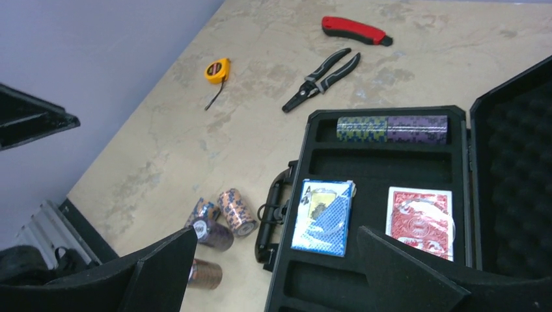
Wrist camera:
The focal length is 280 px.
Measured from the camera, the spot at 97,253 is 21.7 inches away.
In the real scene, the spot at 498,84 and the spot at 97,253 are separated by 29.7 inches, point to point.
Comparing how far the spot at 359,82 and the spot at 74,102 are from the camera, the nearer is the spot at 359,82.
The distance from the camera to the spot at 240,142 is 21.3 inches.
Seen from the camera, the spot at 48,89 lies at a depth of 23.6 inches.
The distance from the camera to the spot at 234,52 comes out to 27.0 inches.
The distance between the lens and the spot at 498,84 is 16.0 inches.
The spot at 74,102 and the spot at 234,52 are 15.2 inches apart.
